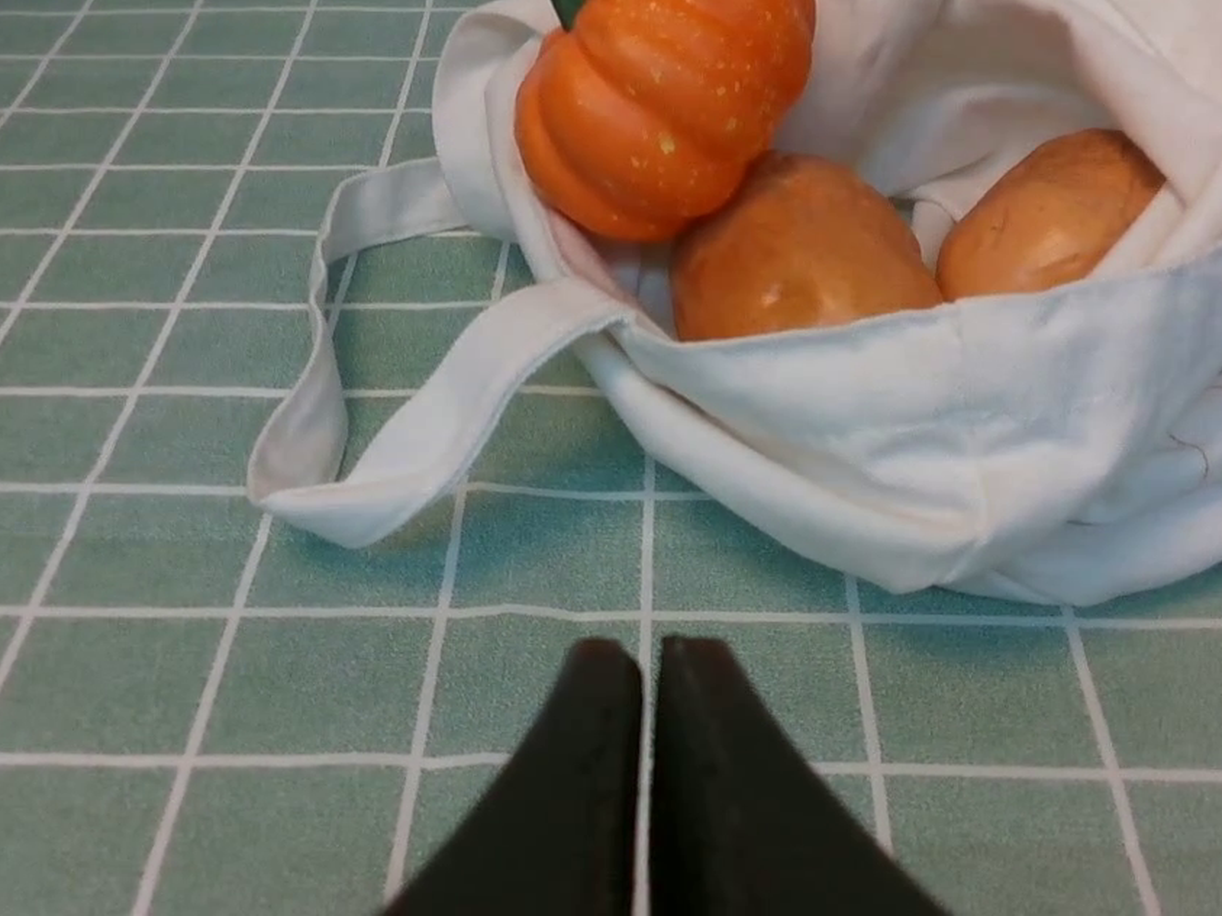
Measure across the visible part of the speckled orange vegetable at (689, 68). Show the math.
True size ~ 6.3 cm
Endpoints: (536, 58), (808, 76)
Apparent size = sqrt((808 - 536)**2 + (76 - 58)**2) = 273 px
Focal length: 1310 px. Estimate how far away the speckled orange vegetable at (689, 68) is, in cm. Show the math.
Distance = focal length * true size / apparent size = 1310 * 6.3 / 273 = 30.2 cm
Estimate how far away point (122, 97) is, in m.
0.48
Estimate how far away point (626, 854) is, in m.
0.09
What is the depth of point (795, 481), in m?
0.27
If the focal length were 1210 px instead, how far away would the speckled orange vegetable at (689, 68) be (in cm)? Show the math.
Distance = focal length * true size / apparent size = 1210 * 6.3 / 273 = 27.9 cm
